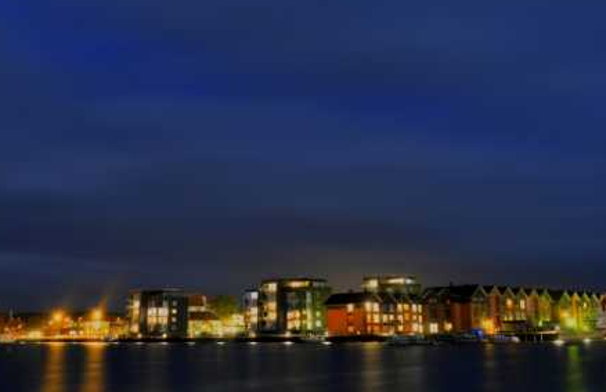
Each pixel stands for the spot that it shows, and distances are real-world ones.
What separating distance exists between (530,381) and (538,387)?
210 inches

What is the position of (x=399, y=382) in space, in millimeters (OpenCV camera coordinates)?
(7519, 14567, 61650)

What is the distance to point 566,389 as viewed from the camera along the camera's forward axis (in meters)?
51.6

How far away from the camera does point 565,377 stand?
205 ft

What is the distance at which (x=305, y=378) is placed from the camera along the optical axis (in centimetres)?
6875

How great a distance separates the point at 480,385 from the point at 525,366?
2468 centimetres

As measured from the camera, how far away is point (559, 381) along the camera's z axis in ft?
192

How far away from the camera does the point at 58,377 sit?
251 ft

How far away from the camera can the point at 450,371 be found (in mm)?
74943

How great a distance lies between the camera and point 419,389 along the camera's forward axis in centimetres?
5517

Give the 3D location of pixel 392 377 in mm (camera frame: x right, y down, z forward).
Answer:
(7678, 15549, 67819)

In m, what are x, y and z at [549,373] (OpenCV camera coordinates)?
(21.55, 15.47, 68.46)

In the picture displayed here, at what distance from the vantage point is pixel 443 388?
56.1 meters

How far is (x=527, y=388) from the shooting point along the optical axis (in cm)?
5390
